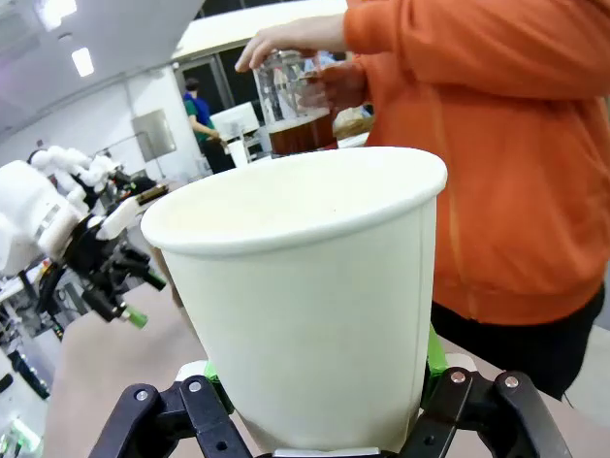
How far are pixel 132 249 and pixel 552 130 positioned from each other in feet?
2.00

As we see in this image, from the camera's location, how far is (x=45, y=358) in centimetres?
172.1

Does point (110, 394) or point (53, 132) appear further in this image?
point (53, 132)

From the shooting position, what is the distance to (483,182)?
341 mm

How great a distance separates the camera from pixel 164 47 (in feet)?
15.51

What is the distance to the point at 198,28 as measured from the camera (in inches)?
218.67

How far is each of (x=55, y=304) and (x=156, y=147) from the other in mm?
4664

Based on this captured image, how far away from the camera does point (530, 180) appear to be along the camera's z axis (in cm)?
30.3

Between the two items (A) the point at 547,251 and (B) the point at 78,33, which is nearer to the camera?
(A) the point at 547,251

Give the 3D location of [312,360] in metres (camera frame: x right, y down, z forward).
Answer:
(0.002, 0.028, 0.073)

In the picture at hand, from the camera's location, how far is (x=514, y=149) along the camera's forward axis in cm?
30.9

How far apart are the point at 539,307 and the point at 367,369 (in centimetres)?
39.2

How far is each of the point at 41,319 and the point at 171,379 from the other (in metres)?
2.14

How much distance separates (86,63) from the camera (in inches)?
143.74

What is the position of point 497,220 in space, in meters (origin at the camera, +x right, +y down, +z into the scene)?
(0.200, -0.010, 0.332)

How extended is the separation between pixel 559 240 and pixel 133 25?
4455mm

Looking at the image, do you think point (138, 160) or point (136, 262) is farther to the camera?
point (138, 160)

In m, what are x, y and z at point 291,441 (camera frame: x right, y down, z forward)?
(-0.004, 0.061, 0.089)

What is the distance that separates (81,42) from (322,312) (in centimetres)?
434.6

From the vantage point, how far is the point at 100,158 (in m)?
2.03

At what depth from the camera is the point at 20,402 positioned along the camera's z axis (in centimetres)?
53.3

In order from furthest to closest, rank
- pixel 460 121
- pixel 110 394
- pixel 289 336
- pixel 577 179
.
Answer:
pixel 110 394 > pixel 460 121 > pixel 577 179 > pixel 289 336

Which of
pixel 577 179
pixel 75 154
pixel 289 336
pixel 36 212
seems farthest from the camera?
pixel 75 154
